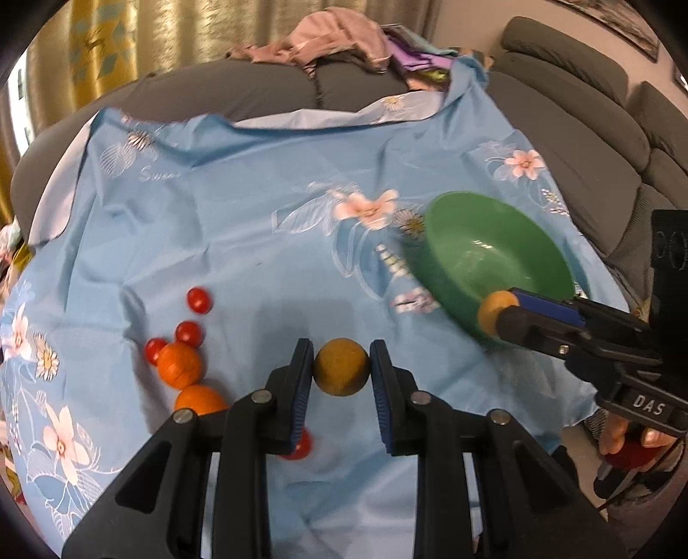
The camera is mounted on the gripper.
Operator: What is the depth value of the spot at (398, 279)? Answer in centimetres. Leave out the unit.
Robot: 25.9
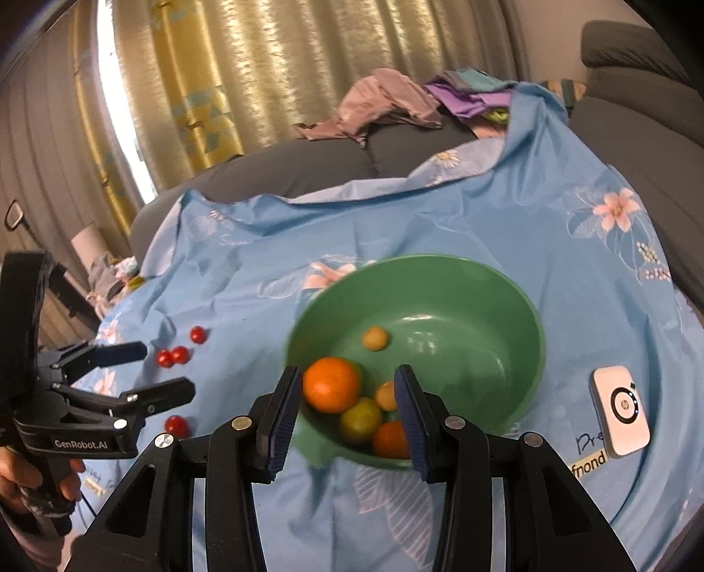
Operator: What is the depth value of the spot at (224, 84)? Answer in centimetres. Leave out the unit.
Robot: 73.4
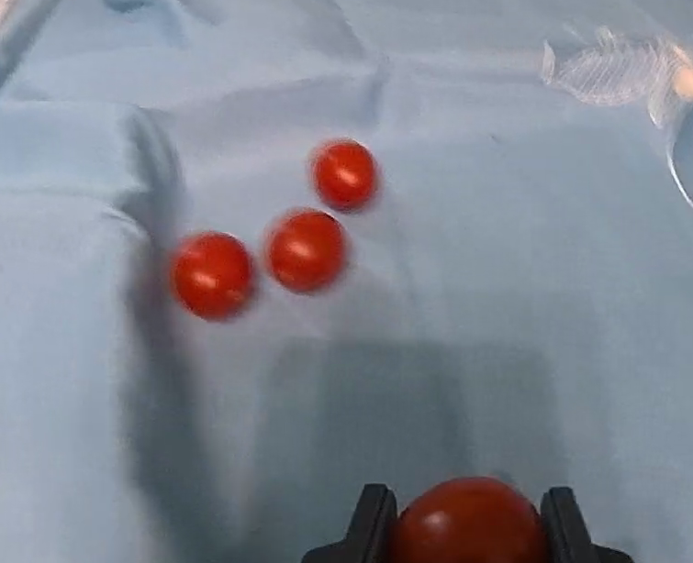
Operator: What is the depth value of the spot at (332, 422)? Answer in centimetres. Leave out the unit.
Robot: 16.3
